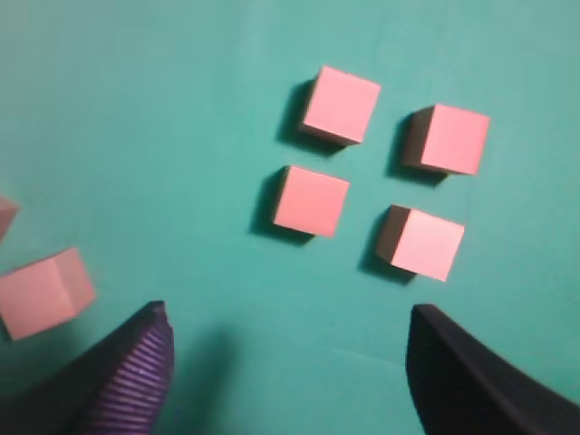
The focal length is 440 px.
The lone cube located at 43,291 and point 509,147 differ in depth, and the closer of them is the lone cube located at 43,291.
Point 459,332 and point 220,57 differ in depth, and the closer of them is point 459,332.
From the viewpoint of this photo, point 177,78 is 0.23 m away.
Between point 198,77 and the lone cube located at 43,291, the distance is 0.13 m.
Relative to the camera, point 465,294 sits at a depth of 0.26 m.
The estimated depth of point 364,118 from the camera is 0.21 m.
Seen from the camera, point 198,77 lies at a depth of 0.24 m.
